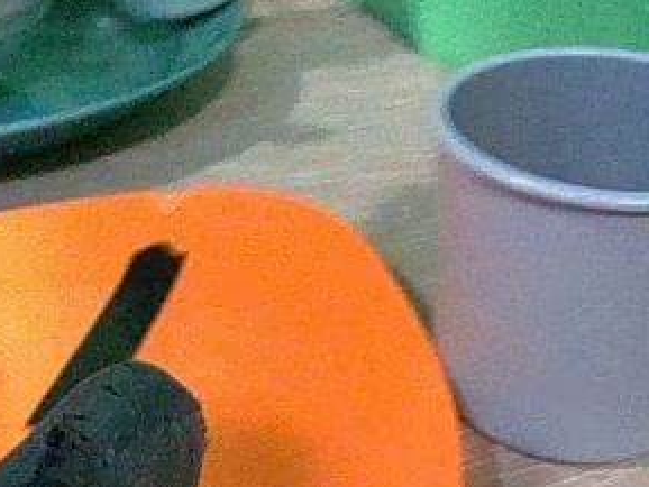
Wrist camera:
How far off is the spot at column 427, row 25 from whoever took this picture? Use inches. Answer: approximately 16.7 in
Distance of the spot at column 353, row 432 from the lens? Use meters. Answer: approximately 0.208 m
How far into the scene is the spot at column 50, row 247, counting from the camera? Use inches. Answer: approximately 11.0 in
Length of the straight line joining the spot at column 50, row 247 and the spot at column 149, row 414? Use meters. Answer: approximately 0.199 m
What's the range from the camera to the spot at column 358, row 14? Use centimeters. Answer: approximately 47.6 cm
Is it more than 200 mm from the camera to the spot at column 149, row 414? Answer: no
